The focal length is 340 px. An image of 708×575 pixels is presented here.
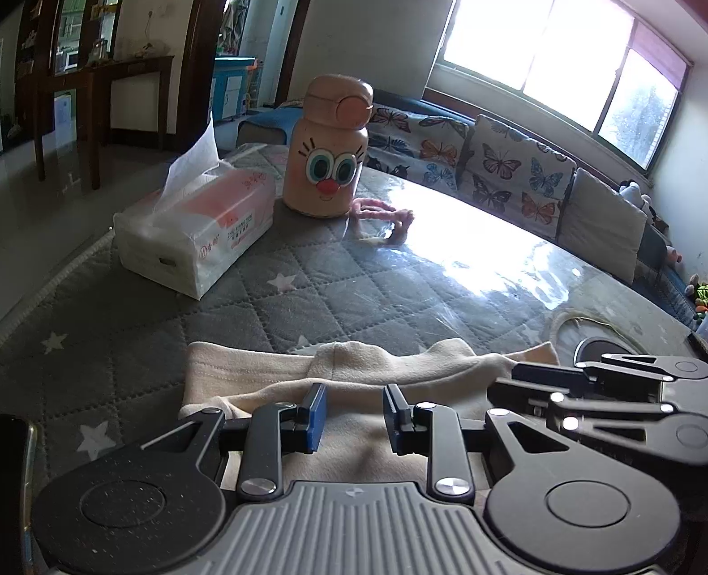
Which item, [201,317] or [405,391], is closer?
[405,391]

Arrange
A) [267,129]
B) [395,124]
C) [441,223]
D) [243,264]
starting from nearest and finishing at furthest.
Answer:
[243,264], [441,223], [267,129], [395,124]

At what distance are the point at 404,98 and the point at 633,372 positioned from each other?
6.001 ft

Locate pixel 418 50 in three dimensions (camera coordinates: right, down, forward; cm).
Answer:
(35.8, -135.6, 151.2)

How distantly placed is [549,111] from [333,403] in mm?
2838

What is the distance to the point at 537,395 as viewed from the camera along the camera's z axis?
6.08 inches

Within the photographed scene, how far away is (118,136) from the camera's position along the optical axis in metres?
2.116

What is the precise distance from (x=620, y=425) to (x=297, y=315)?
0.215 meters

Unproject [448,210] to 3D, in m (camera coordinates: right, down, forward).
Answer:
(0.142, -0.119, 0.485)

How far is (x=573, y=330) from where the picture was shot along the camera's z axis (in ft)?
1.093

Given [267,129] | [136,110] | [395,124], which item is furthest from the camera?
[136,110]

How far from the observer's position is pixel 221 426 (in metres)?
0.086

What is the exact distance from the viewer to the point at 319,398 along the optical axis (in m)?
0.114

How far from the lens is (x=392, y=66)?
5.226 feet

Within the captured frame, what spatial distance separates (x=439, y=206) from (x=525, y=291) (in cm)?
19.1

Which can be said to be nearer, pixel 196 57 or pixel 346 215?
pixel 346 215

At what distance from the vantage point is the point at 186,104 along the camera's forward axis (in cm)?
194.7

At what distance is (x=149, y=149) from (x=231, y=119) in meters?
1.163

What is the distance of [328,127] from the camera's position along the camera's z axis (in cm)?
29.8

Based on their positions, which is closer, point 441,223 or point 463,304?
point 463,304

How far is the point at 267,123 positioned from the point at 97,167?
4.346 feet

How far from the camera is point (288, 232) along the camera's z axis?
0.326 meters

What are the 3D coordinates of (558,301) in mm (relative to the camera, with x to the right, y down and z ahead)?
(263, 14, 371)
